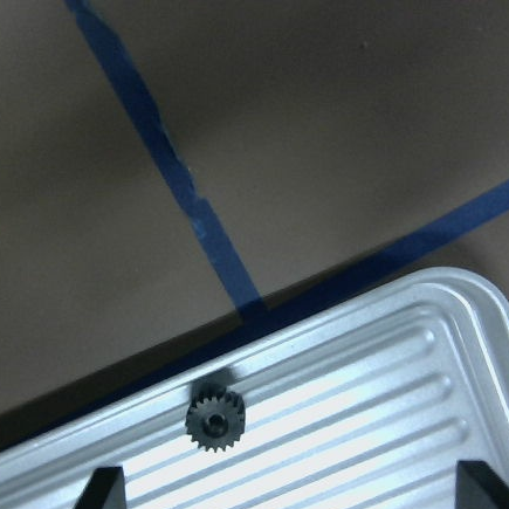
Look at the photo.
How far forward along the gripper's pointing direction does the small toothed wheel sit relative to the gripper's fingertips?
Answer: Roughly 0.038 meters.
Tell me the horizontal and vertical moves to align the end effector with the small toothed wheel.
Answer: 0.024 meters to the left, 0.003 meters up.
